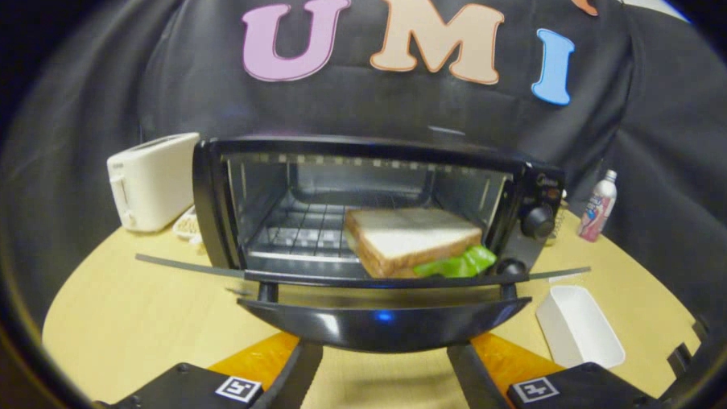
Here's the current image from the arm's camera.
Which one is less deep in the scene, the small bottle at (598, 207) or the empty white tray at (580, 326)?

empty white tray

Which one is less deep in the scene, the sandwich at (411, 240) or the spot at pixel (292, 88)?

sandwich at (411, 240)

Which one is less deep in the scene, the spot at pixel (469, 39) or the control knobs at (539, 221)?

control knobs at (539, 221)

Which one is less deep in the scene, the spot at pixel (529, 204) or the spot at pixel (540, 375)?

spot at pixel (540, 375)

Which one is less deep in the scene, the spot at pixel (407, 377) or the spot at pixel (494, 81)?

spot at pixel (407, 377)

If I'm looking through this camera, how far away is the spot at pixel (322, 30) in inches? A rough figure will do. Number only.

20

